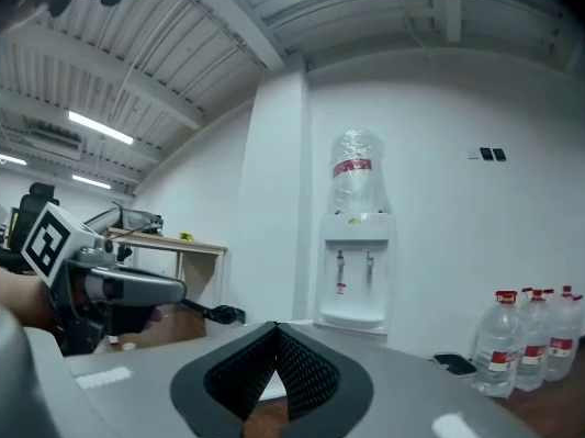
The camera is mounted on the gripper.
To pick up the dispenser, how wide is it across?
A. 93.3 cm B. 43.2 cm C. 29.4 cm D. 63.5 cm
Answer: C. 29.4 cm
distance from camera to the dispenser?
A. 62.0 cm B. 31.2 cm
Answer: A. 62.0 cm
